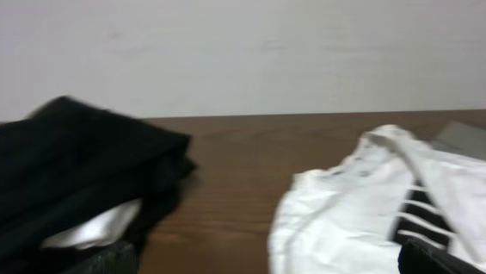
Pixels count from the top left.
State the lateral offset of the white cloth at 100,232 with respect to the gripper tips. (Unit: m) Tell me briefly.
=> Roughly 0.144 meters left for the white cloth at 100,232.
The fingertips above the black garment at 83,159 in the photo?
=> No.
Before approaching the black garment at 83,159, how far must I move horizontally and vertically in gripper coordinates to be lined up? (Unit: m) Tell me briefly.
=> Move the gripper 0.188 meters left and 0.054 meters down.
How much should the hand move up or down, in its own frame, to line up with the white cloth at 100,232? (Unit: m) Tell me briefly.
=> Shift 0.090 meters down.
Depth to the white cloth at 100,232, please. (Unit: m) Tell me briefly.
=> 0.236 meters from the camera.
